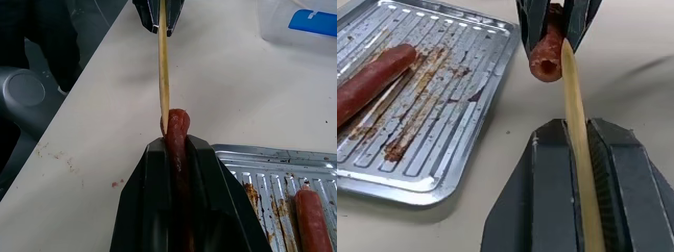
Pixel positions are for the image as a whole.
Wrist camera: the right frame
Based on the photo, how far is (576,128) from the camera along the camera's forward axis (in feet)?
0.316

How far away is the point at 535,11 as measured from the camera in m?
0.196

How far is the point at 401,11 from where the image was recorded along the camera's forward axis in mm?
360

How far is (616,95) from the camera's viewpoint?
295mm

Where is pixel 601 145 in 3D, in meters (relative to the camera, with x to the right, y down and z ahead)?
(0.019, 0.004, 0.079)

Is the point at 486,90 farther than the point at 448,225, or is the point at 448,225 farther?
the point at 486,90

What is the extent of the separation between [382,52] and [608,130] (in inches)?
9.75

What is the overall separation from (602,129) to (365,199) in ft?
0.475

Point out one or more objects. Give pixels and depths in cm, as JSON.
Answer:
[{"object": "wooden skewer", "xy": [577, 127], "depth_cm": 9.7}]

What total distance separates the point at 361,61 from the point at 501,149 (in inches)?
4.82

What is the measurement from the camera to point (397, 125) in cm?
23.8

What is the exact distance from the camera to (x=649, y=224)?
0.063m

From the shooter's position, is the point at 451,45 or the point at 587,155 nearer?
the point at 587,155

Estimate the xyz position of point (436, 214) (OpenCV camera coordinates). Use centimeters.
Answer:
(-3.1, 4.1, 19.5)

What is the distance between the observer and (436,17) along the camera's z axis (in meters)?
0.360

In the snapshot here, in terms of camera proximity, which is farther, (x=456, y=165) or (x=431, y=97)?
(x=431, y=97)

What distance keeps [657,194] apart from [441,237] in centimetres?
13.5

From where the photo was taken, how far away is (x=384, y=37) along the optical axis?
1.046 feet
